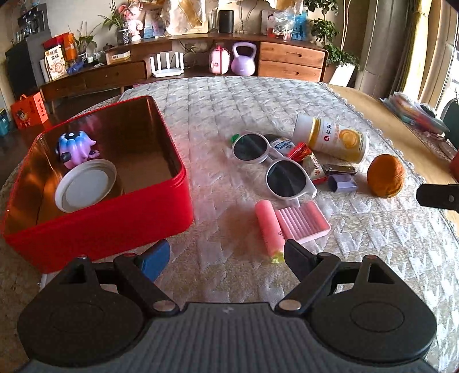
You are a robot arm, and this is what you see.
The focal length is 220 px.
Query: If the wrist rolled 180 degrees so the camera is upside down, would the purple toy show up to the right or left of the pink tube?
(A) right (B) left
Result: (A)
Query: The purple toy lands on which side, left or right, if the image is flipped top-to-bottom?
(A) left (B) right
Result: (A)
